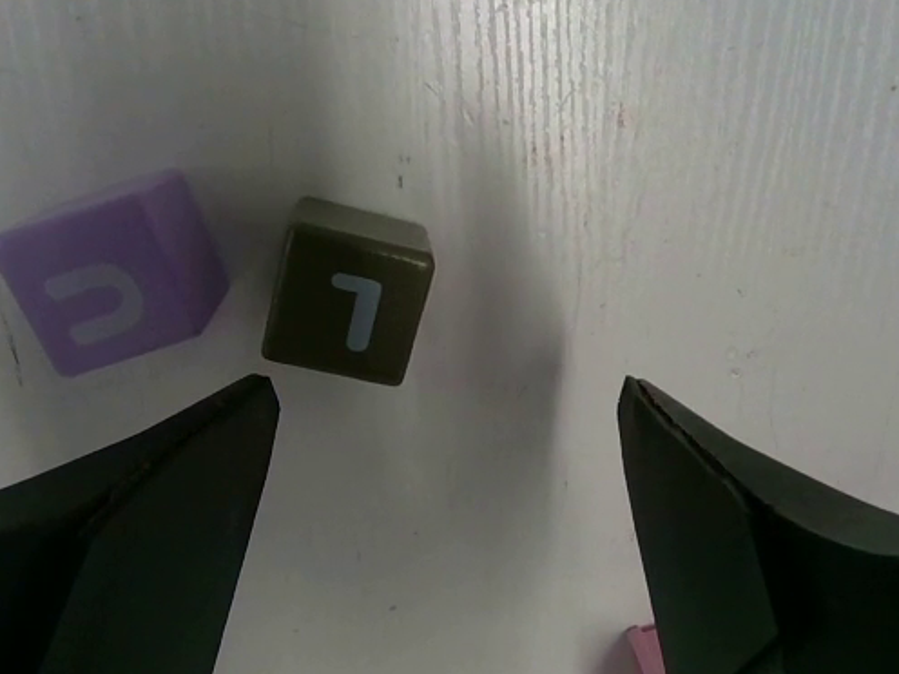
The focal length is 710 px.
**Which way should I push the purple block at (115, 274) to get it closer to the dark block at (356, 270): right or left, from the camera's view?**
right

**Suppose the robot wants the purple block at (115, 274) dead centre in its view. Should it rotate the camera left or right?**
left

